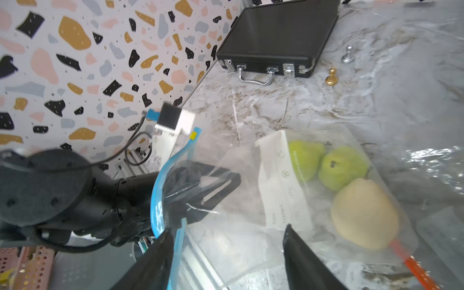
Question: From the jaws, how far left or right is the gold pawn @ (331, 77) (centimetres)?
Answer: right: 23.5 centimetres

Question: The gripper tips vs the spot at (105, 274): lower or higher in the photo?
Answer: higher

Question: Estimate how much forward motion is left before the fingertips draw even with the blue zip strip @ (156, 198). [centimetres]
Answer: 6.8 centimetres

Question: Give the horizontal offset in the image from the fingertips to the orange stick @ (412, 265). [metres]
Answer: right: 0.255 metres

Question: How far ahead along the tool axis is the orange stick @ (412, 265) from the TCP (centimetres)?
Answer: 7.1 centimetres

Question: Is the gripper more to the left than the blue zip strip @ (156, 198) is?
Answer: no

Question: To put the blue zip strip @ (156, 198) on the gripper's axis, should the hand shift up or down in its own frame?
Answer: down

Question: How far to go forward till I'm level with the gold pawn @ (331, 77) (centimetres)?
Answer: 33.8 centimetres

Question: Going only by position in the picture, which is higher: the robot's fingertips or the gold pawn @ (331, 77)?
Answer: the gold pawn @ (331, 77)

